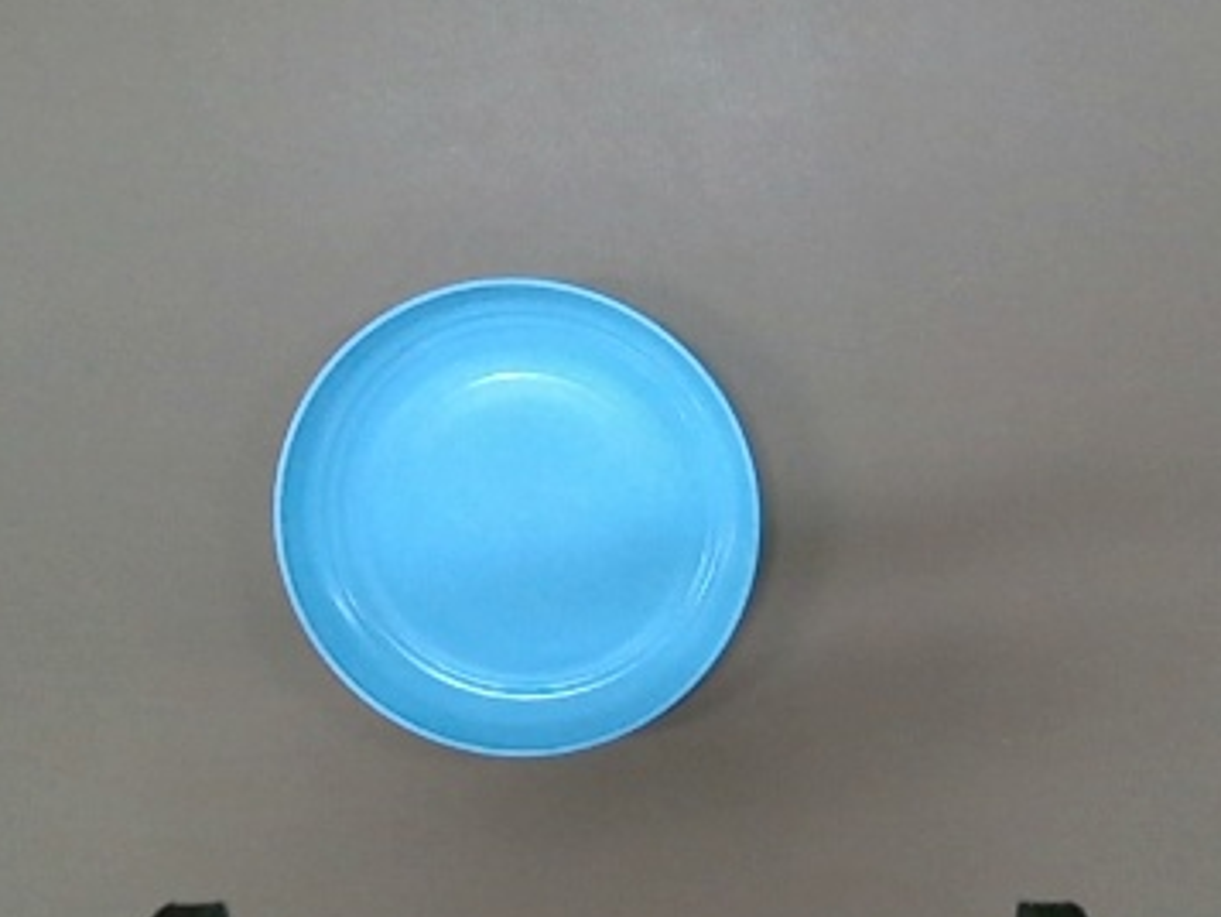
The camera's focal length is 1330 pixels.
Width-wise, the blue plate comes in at 7.7 in.
